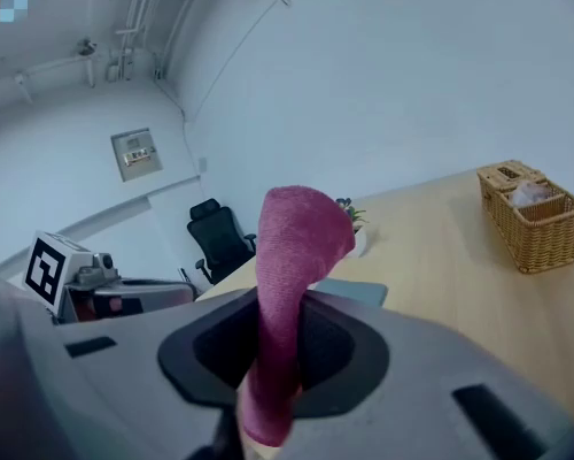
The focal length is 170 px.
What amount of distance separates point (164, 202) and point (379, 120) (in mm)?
2201

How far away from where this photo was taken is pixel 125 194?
139.7 centimetres

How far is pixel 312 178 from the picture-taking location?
3.762ft

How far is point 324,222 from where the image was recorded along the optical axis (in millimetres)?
110

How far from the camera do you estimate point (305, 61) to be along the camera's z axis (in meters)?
0.735

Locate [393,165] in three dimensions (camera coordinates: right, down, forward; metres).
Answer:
(0.566, -0.324, 0.794)

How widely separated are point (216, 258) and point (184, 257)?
451 millimetres

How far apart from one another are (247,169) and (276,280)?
5.210 feet

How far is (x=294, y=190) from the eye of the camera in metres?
0.115

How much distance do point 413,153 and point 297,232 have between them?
94.0 cm

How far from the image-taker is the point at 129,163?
1411mm

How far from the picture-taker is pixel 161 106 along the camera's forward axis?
1.604 metres

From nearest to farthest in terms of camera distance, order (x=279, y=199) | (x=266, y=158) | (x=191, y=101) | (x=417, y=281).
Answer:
(x=279, y=199) < (x=417, y=281) < (x=266, y=158) < (x=191, y=101)

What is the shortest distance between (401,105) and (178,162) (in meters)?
2.302

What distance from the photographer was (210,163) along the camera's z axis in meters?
1.870

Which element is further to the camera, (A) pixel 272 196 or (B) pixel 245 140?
(B) pixel 245 140

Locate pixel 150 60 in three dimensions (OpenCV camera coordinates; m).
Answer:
(-1.786, -2.156, 1.198)

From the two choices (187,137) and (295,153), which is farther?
(187,137)

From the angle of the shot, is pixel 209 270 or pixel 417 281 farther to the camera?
pixel 209 270

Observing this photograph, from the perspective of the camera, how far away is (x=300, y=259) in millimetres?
99

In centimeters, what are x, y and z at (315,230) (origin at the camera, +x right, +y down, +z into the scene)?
(1.7, 0.1, 10.7)

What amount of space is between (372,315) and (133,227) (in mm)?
2243

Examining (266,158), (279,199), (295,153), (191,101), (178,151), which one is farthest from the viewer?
(178,151)
